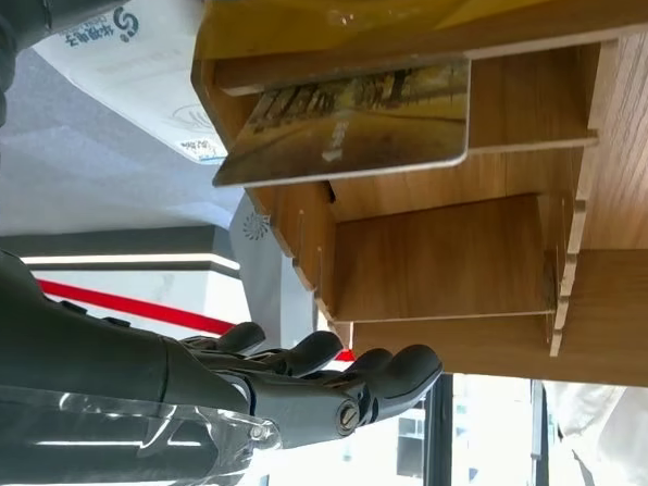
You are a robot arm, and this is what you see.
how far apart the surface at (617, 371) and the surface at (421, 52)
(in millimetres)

approximately 173 millimetres

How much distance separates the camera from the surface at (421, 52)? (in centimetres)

approximately 11.4 centimetres

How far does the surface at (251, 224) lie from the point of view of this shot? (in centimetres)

approximately 137.1 centimetres

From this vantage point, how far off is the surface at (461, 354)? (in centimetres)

approximately 23.1 centimetres

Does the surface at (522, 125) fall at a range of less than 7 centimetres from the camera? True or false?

false

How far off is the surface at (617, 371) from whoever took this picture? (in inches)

approximately 8.1 inches

